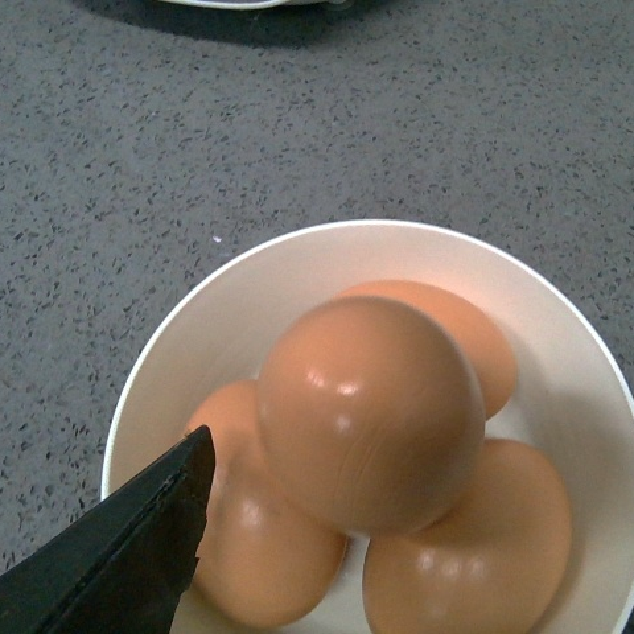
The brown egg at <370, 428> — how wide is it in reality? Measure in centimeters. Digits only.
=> 3.8
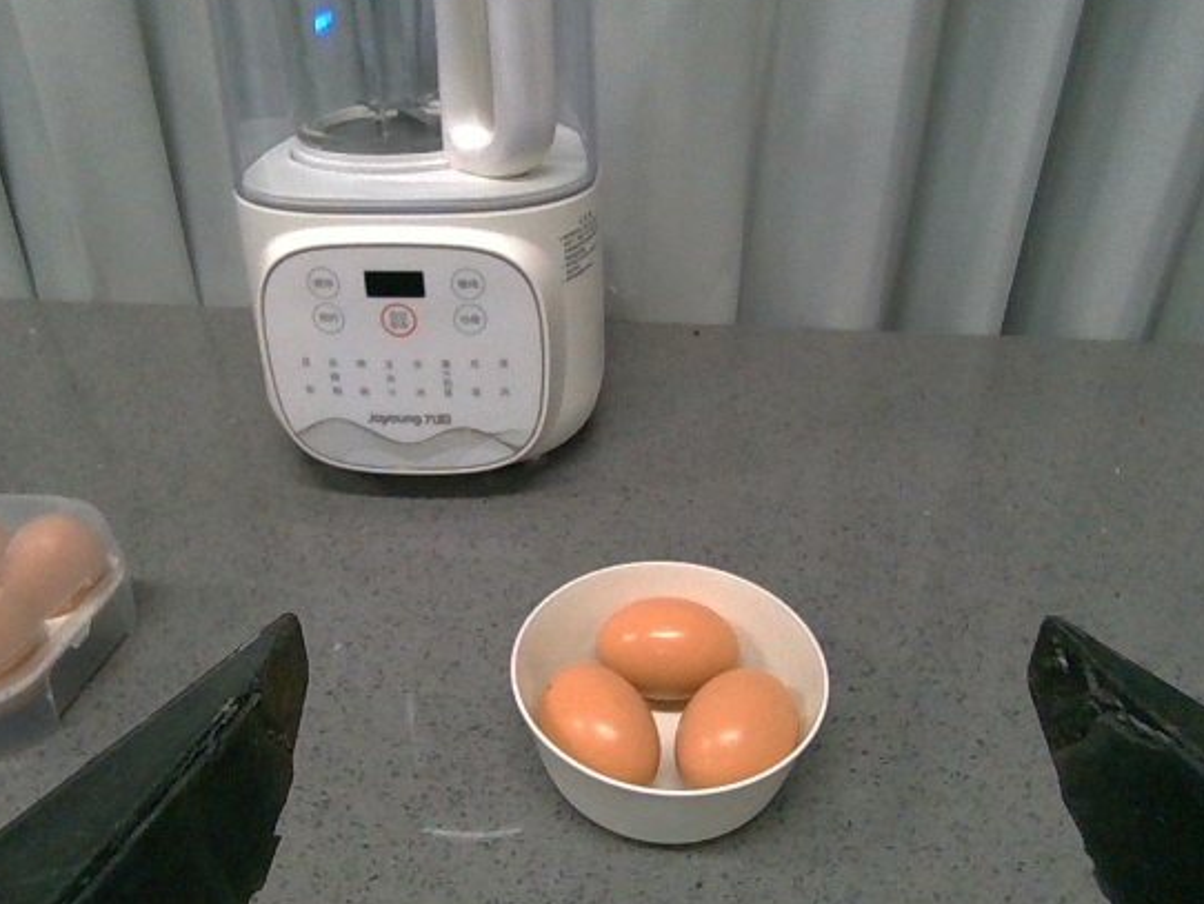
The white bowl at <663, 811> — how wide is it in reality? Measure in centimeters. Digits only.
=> 11.7
